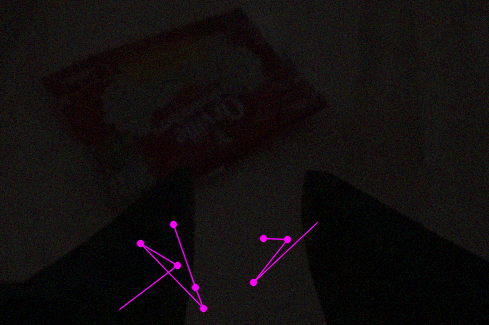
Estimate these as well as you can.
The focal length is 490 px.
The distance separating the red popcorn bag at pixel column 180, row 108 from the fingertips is 0.211 m.
